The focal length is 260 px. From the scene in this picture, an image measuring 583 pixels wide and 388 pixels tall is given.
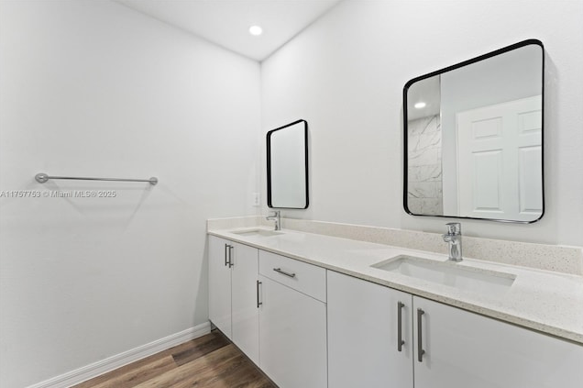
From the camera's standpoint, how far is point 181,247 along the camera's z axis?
82.0 inches

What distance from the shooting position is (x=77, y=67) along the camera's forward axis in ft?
5.50

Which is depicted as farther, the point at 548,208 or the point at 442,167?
the point at 442,167

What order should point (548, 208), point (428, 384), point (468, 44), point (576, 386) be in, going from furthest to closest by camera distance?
point (468, 44) > point (548, 208) > point (428, 384) > point (576, 386)

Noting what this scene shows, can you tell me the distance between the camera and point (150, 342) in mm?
1918

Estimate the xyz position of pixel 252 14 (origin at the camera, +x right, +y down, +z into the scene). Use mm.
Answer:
(-290, -1338, 1947)

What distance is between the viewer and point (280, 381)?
1417 mm

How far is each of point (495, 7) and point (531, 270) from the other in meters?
1.13

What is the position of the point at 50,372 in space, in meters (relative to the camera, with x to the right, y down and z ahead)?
(-1.44, 1.07, 1.56)

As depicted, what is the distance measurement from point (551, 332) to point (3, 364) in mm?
2435

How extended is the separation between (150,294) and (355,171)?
1.73 meters

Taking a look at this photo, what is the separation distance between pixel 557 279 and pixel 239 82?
251 cm

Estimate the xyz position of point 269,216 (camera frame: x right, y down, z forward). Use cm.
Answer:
(-20, 20, 238)

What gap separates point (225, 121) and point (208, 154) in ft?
1.16

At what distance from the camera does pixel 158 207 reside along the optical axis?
1973 millimetres

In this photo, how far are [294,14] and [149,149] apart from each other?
1.48 meters

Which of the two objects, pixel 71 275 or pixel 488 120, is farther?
pixel 71 275

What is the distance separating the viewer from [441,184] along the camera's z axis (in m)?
1.33

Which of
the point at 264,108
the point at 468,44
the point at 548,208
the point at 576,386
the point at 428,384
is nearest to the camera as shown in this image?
the point at 576,386

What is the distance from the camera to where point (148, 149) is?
194cm

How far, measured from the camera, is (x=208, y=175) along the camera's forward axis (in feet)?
7.36

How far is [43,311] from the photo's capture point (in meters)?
1.54

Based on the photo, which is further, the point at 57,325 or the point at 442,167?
the point at 57,325
